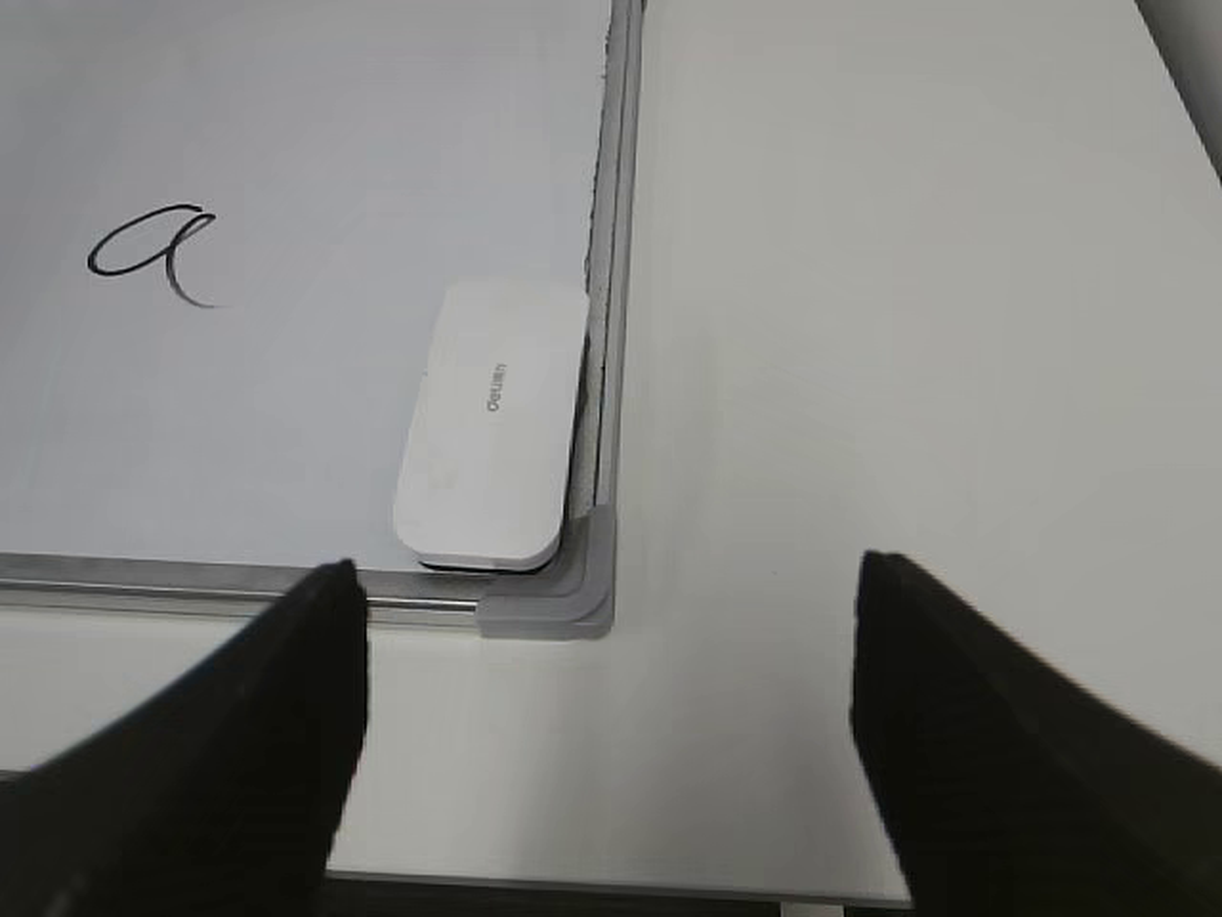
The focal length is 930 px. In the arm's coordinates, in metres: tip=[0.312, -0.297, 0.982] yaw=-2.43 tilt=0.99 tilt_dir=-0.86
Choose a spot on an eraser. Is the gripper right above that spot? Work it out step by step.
Eraser: pixel (491, 426)
Where the gripper would land: (590, 858)
Offset right in the image ~ -0.038 m
Offset up in the image ~ 0.143 m
Image right, in the arm's axes = (cos(yaw), sin(yaw)) = (cos(-2.43), sin(-2.43)) = (-0.757, -0.653)
Image up, in the arm's axes = (-sin(yaw), cos(yaw)) = (0.653, -0.757)
Move = offset right * image right + offset up * image up = -0.038 * (-0.757, -0.653) + 0.143 * (0.653, -0.757) = (0.122, -0.083) m
Target = tip + move = (0.312, -0.297) + (0.122, -0.083) = (0.434, -0.380) m
Length of the move = sqrt(0.122**2 + (-0.083)**2) = 0.148 m
Lined up (within 0.02 m)? 0.148 >= 0.02, so no
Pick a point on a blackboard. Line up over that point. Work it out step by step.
Blackboard: pixel (346, 172)
Where the gripper would land: (590, 858)
Offset right in the image ~ -0.125 m
Offset up in the image ~ 0.325 m
Image right, in the arm's axes = (cos(yaw), sin(yaw)) = (cos(-2.43), sin(-2.43)) = (-0.757, -0.653)
Image up, in the arm's axes = (-sin(yaw), cos(yaw)) = (0.653, -0.757)
Move = offset right * image right + offset up * image up = -0.125 * (-0.757, -0.653) + 0.325 * (0.653, -0.757) = (0.307, -0.164) m
Target = tip + move = (0.312, -0.297) + (0.307, -0.164) = (0.619, -0.461) m
Length of the move = sqrt(0.307**2 + (-0.164)**2) = 0.348 m
Already lined up (within 0.02 m)? 0.348 >= 0.02, so no
